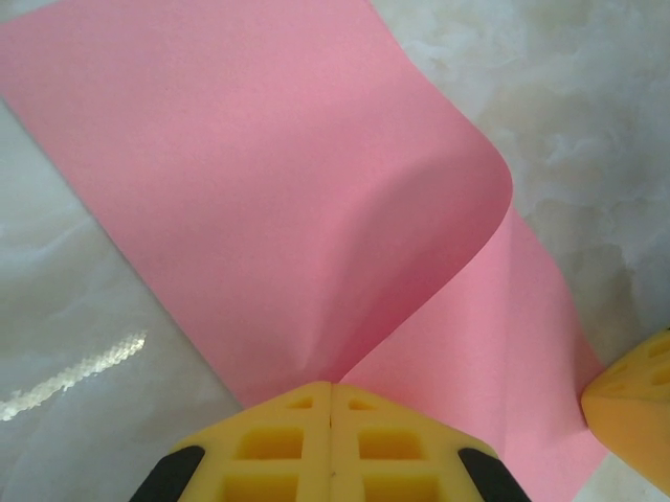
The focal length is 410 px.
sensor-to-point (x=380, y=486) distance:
6 centimetres.
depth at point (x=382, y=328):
11 centimetres.
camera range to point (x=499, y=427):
12 centimetres.
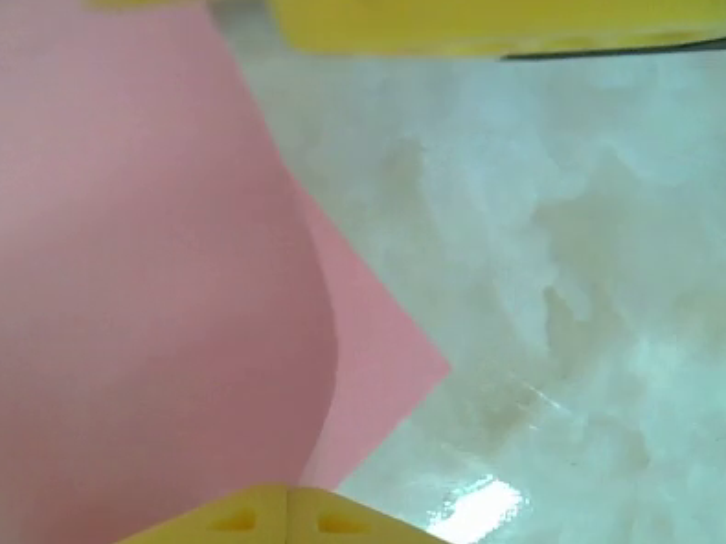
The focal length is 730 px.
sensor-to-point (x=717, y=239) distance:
18 centimetres.
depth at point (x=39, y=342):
13 centimetres.
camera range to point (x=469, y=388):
16 centimetres.
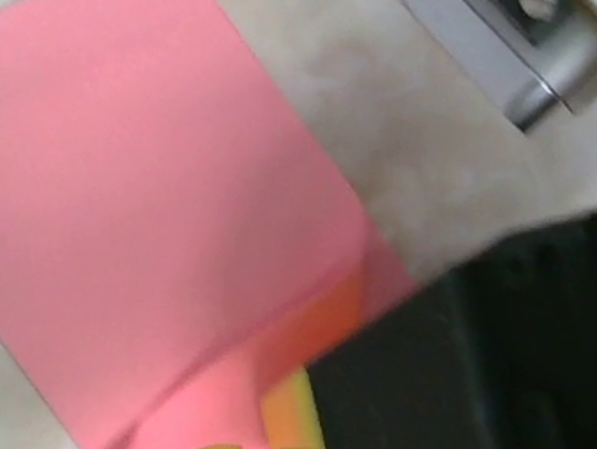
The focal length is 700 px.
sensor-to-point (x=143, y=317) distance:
17 centimetres.
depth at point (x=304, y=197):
19 centimetres.
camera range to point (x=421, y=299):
12 centimetres.
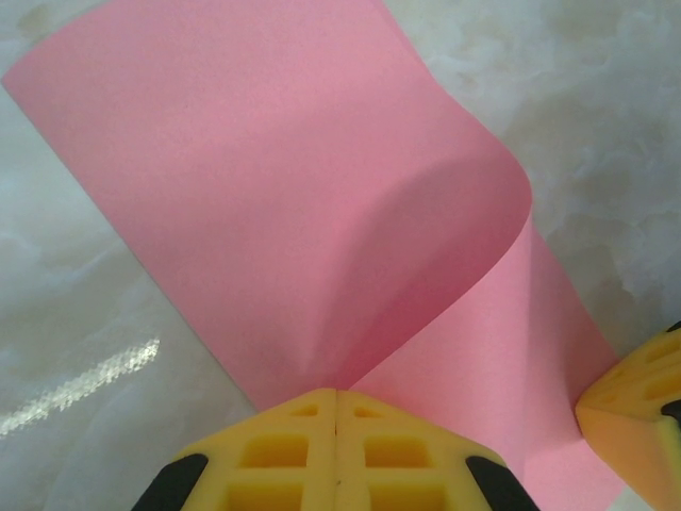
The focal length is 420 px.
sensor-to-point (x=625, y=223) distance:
14 centimetres.
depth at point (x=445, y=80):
12 centimetres.
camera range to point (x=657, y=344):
13 centimetres.
